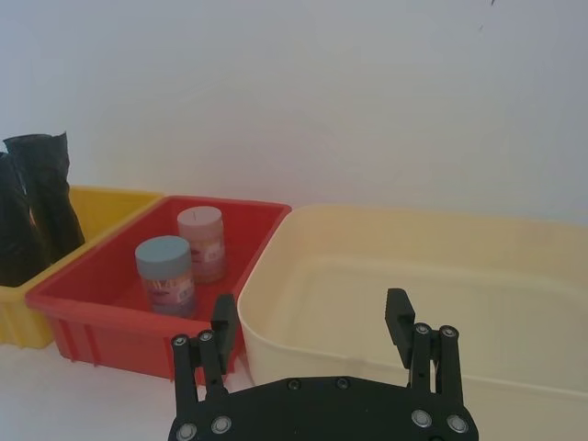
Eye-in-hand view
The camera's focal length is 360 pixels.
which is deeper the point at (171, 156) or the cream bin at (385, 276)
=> The point at (171, 156) is the farther one.
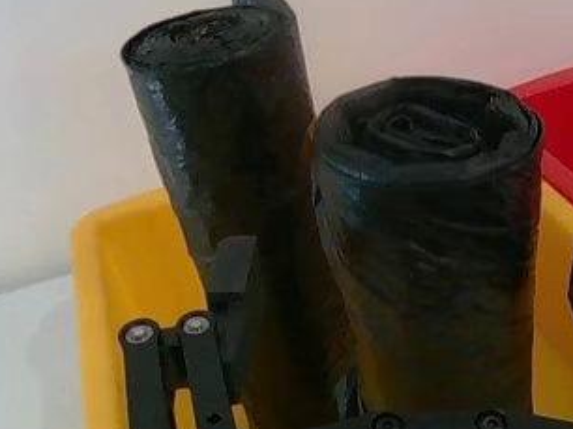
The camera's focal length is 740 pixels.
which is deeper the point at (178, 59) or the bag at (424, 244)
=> The point at (178, 59) is the farther one.
